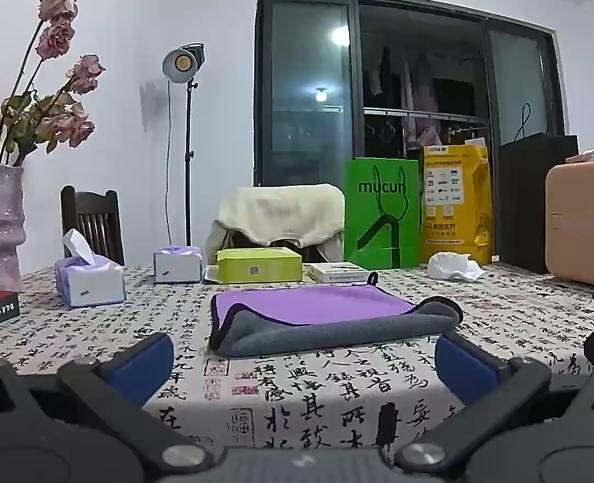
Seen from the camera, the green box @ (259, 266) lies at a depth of 2.7 ft.
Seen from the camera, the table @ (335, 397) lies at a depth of 1.0 ft.
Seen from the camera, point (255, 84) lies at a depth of 7.7 ft.
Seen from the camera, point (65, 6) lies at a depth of 1.8 ft.
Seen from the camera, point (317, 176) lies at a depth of 8.3 ft.
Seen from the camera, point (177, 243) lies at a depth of 6.9 ft.
